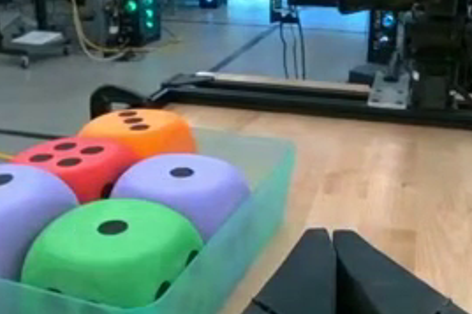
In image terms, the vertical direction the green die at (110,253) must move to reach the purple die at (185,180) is up.
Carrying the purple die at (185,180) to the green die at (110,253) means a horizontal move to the left in the frame.
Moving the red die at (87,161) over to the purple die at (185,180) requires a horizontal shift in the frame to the right.
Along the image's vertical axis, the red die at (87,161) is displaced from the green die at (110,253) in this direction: up.
